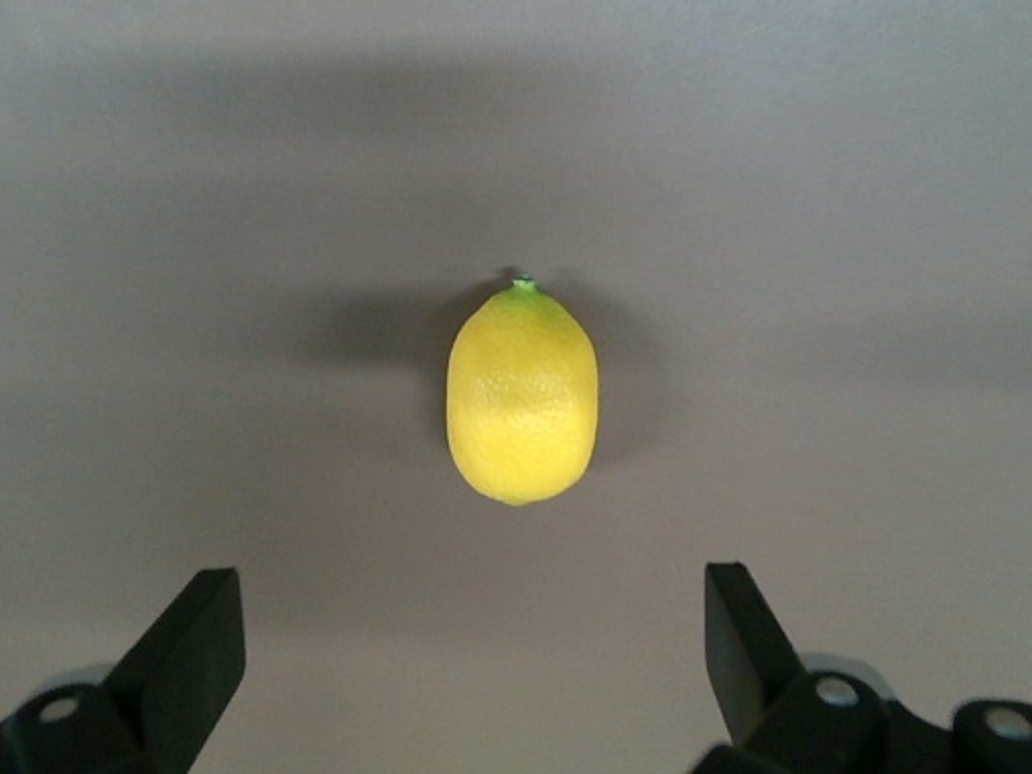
[request] Not the length, the width: how wide is the lemon in cm? Reply in plain English.
[reply] The lemon: about 5.8 centimeters.
[request] What is the length of the lemon at its widest or tallest, whichever is longer in cm? Reply in plain English.
[reply] Looks like 9.1 centimeters.
[request] Estimate the distance from the camera to the lemon. I need it in cm. Reply in plain English.
[reply] Approximately 29.0 centimeters.
